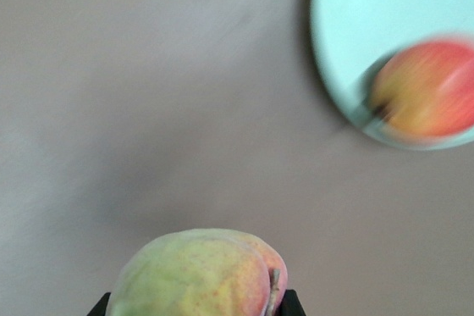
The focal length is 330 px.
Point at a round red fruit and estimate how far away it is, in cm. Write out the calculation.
Location: (431, 91)
Endpoints: (419, 43), (444, 138)
Size in the image = √((444 - 419)² + (138 - 43)²) = 98 px
Physical size ≈ 6.9 cm
Distance from the camera = focal length × physical size / size in the image = 330 × 6.9 / 98 = 23.2 cm
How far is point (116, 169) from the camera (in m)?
0.288
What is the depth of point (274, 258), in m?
0.142
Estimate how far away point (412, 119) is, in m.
0.229
